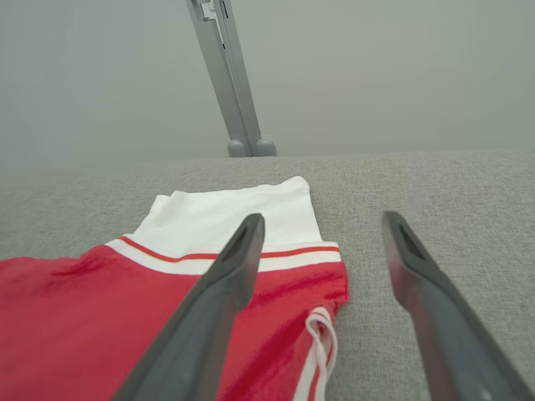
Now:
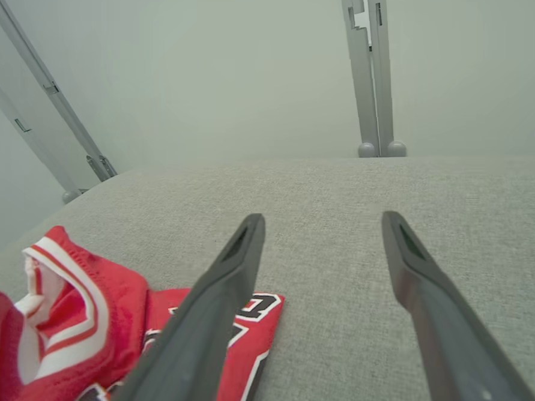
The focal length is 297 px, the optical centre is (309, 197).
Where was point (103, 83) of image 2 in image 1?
out of view
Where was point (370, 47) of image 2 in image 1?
[222, 44]
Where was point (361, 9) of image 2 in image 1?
out of view
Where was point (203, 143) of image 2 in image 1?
[56, 143]
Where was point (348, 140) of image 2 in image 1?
[215, 138]
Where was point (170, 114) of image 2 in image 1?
[10, 110]
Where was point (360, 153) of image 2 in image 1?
[230, 151]
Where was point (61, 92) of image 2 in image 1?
out of view
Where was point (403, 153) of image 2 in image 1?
[273, 150]
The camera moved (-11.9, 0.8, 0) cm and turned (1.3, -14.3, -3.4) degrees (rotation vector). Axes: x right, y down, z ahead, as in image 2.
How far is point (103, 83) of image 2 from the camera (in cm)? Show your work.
In image 1: out of view, so can't triangulate
Depth ≈ 86.8 cm
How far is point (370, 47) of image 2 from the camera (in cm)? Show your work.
In image 1: (222, 44)
Lens distortion: small
Corrected for the turn = (222, 44) rotated by (-1.3, 14.3, 3.4) degrees = (307, 55)
Disparity in x = 307 - 370 = -63 px
Pixels from centre = 307 - 309 = -2 px
Depth = (focal length × move right - pixels from centre × move ahead) / disparity = (297 × (-11.9) - (-2) × 0) / (-63) = (-3534.3 - 0) / (-63) = -3534.3 / (-63) = 56.1 cm
